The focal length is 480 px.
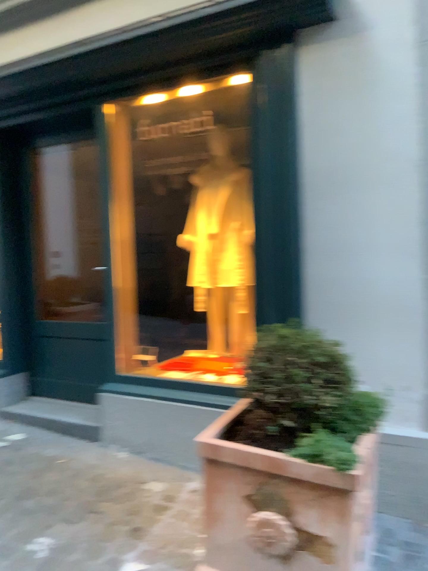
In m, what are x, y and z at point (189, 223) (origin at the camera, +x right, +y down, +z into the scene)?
(-0.16, -0.39, 3.31)

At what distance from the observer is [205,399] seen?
8.61 ft

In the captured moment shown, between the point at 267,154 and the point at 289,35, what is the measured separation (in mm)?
561

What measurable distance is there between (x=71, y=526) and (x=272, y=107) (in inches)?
83.8

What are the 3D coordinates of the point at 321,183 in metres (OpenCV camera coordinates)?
(0.51, -0.46, 2.27)

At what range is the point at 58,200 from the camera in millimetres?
3555

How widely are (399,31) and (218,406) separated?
79.0 inches

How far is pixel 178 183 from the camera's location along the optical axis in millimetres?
3342

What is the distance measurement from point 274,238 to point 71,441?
69.4 inches

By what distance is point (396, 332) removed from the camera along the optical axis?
7.26 ft

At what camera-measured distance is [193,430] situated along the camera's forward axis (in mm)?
2695

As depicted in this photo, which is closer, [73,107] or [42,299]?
[73,107]

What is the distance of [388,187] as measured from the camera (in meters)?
2.19

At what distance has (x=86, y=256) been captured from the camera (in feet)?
9.53

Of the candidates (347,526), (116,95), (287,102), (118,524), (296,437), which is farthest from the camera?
(116,95)

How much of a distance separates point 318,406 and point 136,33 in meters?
2.03

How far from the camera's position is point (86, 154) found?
293cm

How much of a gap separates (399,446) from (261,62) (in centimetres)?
189

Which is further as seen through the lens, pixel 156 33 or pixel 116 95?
pixel 116 95

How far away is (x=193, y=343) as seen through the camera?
314 centimetres

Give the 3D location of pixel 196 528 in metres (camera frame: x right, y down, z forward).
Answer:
(-0.07, 0.98, 1.87)

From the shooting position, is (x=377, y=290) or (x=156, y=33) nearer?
(x=377, y=290)

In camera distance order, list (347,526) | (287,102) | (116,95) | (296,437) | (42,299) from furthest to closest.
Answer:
1. (42,299)
2. (116,95)
3. (287,102)
4. (296,437)
5. (347,526)
